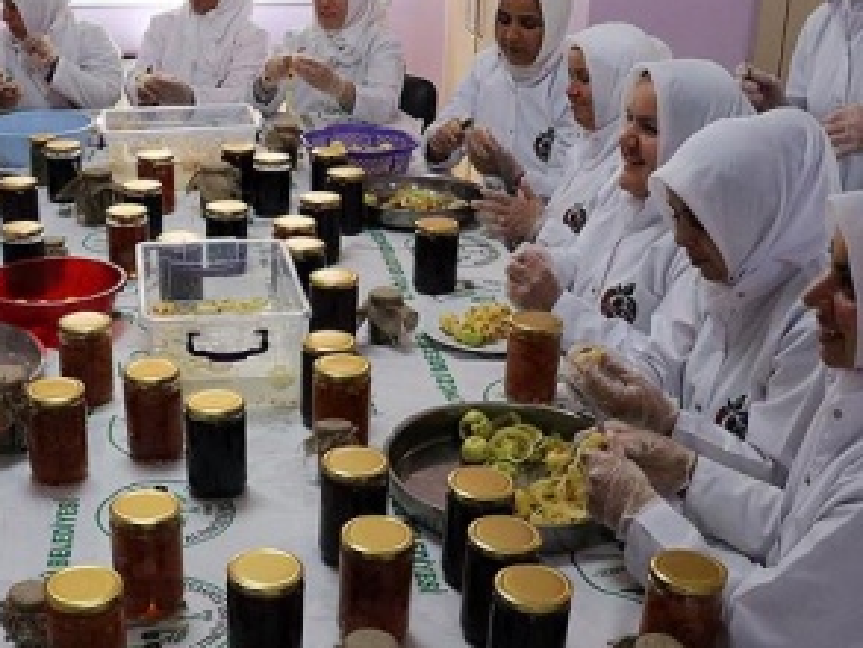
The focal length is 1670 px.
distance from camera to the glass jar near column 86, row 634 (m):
1.94
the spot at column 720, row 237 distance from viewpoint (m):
2.53
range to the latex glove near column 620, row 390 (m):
2.47
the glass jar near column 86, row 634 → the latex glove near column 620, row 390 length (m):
0.95
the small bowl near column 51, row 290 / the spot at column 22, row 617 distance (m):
1.07
